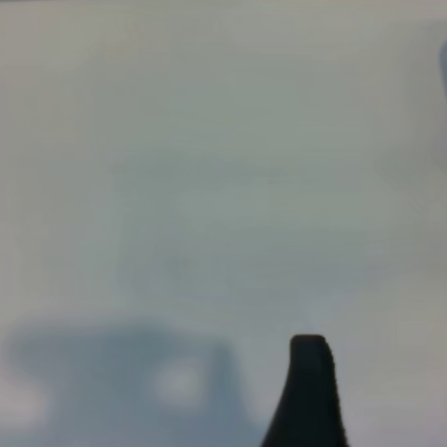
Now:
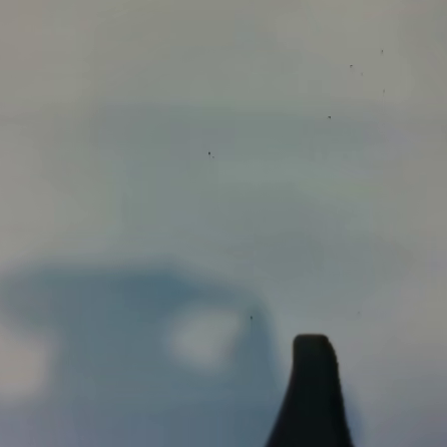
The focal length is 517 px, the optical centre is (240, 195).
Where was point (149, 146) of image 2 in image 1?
[174, 260]
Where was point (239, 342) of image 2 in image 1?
[253, 423]
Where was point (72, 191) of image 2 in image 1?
[115, 302]
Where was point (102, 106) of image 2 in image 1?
[135, 228]
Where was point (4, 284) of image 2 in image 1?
[66, 383]
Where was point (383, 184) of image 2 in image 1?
[363, 284]
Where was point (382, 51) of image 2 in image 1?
[357, 169]
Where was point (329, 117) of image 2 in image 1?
[317, 228]
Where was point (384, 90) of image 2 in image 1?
[360, 202]
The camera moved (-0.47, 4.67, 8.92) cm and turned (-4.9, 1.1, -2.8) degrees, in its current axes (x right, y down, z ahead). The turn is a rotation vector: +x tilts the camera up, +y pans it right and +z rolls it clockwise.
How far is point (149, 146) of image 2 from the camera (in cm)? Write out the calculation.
Same point in image 1: (174, 260)
Lens distortion: small
With the camera's turn undone = (174, 260) rotated by (4.9, -1.1, 2.8) degrees = (162, 212)
Shift in y = 212 − 146 = 66 px
Pixels from centre = 212 − 195 = 17 px
Depth = (focal length × move down − pixels from centre × move ahead) ÷ shift = (517 × 4.67 − 17 × 8.92) ÷ 66 = (2414.39 − 151.64) ÷ 66 = 2262.75 ÷ 66 = 34.3 cm
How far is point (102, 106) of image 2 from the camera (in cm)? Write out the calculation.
Same point in image 1: (135, 228)
Lens distortion: small
With the camera's turn undone = (135, 228) rotated by (4.9, -1.1, 2.8) degrees = (124, 178)
Shift in y = 178 − 106 = 72 px
Pixels from centre = 178 − 195 = -17 px
Depth = (focal length × move down − pixels from centre × move ahead) ÷ shift = (517 × 4.67 − (-17) × 8.92) ÷ 72 = (2414.39 − (-151.64)) ÷ 72 = 2566.03 ÷ 72 = 35.6 cm
